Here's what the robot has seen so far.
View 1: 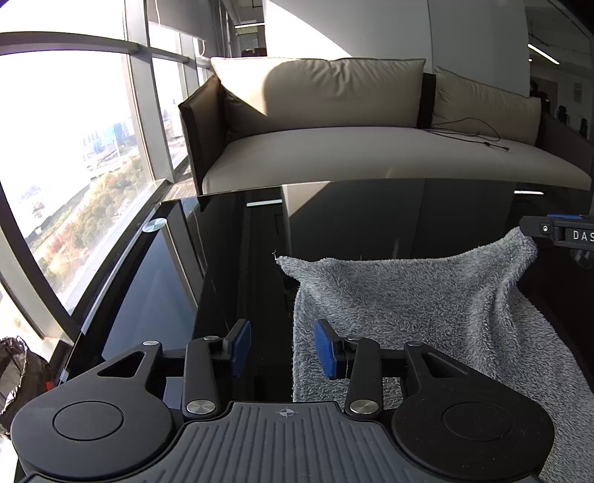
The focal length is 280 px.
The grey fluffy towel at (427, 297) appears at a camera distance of 21 centimeters.
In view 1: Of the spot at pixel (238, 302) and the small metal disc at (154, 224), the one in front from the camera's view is the spot at pixel (238, 302).
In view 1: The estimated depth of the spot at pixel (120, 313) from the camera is 24 centimeters.
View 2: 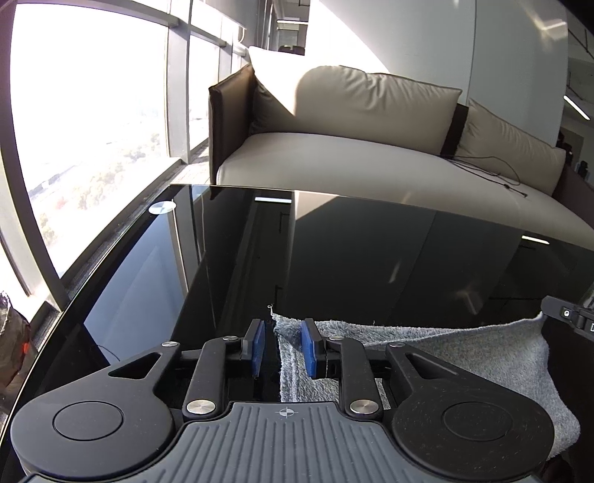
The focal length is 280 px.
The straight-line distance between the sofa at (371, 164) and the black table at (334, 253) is 57 centimeters.
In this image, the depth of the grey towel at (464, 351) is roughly 19 centimeters.
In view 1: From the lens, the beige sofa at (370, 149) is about 76 centimeters away.
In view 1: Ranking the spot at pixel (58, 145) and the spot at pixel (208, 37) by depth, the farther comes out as the spot at pixel (208, 37).
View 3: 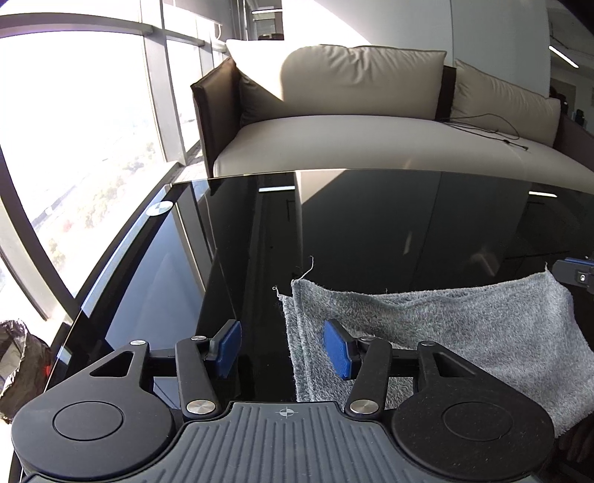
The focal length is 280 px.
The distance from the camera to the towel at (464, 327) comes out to 16 centimeters.
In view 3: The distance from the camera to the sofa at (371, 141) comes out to 70 centimeters.
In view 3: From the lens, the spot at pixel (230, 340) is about 11 centimeters away.
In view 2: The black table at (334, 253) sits 31 centimeters from the camera.
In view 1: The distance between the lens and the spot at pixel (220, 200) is 43 centimeters.
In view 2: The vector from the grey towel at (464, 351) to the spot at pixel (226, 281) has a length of 22 centimeters.
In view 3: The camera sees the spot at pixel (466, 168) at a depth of 68 centimeters.
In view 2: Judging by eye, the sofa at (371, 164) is 76 centimeters from the camera.
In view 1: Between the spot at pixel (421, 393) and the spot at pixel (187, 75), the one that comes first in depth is the spot at pixel (421, 393).
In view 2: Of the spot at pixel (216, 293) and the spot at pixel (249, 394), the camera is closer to the spot at pixel (249, 394).
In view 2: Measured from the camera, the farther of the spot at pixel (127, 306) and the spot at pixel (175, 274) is the spot at pixel (175, 274).
